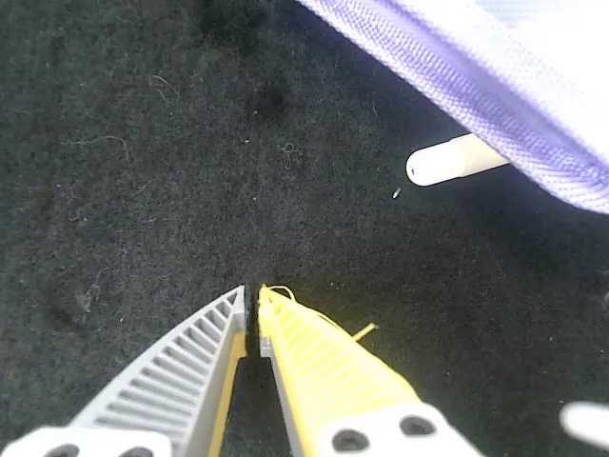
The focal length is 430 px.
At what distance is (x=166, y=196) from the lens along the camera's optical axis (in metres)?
0.155

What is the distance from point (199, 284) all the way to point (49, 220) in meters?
0.058

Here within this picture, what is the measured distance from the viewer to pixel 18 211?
0.153 meters

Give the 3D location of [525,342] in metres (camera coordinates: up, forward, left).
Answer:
(-0.040, 0.154, -0.079)

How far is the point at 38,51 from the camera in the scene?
157mm

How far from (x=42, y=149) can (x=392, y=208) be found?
0.128 metres

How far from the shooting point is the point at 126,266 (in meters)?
0.153

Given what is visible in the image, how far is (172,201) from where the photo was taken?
0.155m

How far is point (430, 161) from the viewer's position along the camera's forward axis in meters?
0.154

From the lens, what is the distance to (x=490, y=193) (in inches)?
6.22

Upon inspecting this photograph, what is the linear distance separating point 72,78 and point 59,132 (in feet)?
0.068

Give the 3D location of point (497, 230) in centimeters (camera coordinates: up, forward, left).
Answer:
(-0.1, 15.7, -7.0)

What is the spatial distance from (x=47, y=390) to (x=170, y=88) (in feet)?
0.376

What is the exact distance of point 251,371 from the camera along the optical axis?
0.487 feet

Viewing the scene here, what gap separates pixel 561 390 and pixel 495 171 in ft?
0.267

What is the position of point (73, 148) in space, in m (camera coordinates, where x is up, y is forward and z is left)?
(0.029, 0.155, 0.083)

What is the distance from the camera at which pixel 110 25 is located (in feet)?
0.522

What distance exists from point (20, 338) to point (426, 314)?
14.2 cm
